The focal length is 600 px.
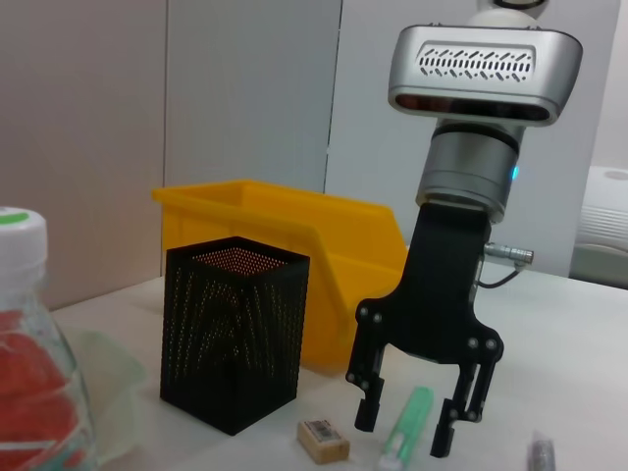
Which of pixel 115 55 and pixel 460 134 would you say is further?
pixel 115 55

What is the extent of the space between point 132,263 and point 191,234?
13.6 centimetres

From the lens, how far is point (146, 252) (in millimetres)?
665

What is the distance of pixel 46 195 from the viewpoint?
53.9cm

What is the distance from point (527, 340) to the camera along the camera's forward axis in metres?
0.60

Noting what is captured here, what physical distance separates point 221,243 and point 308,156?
0.53 metres

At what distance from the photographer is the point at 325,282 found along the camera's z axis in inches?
18.52

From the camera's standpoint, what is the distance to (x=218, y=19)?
69.9 centimetres

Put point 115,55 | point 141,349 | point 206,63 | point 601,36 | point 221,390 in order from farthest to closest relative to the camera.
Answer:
point 601,36 → point 206,63 → point 115,55 → point 141,349 → point 221,390

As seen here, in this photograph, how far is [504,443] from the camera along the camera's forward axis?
41.4 centimetres

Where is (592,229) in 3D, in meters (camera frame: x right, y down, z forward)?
(1.281, -0.041, 2.714)

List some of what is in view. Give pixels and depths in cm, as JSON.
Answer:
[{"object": "glue", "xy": [412, 413], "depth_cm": 42.2}, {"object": "eraser", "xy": [324, 438], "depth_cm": 37.5}]

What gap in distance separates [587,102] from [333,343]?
58.7 centimetres

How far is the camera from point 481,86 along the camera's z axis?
0.986 feet

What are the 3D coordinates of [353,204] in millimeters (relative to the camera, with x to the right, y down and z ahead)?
(46, -34, 592)

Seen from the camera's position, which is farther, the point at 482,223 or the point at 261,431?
the point at 261,431

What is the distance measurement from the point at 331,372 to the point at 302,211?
0.622ft

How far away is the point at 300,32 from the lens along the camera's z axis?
0.86 meters
